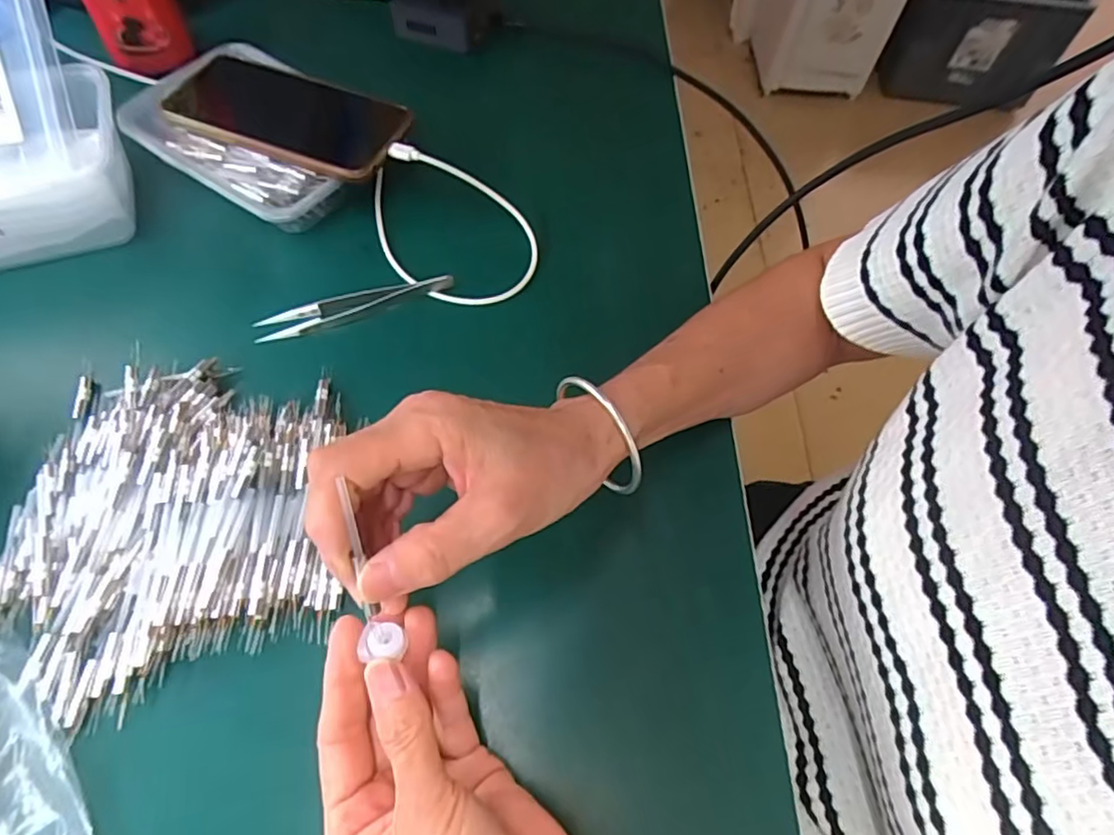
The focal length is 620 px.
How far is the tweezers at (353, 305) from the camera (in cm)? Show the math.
Edge pixels: (253, 327), (452, 276)
Physical span across the view ≈ 13.1 cm
Span in pixels = √((452 - 253)² + (327 - 276)²) = 205 px
Depth = focal length · physical span / span in pixels = 620 · 13.1 / 205 = 39.6 cm
